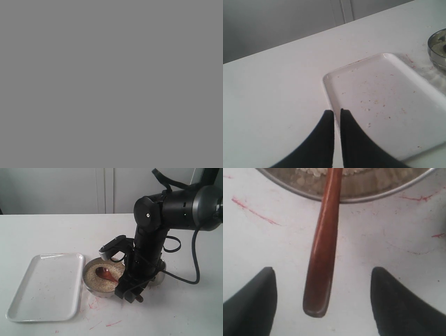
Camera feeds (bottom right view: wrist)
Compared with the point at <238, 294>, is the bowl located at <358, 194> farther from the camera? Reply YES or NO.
YES.
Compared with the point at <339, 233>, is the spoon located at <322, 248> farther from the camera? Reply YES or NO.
NO.
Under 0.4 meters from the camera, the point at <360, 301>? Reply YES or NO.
YES.
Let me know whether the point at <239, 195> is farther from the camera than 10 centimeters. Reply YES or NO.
YES.
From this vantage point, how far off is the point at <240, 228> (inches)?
8.2 inches.
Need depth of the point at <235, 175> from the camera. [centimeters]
18.9 centimeters.
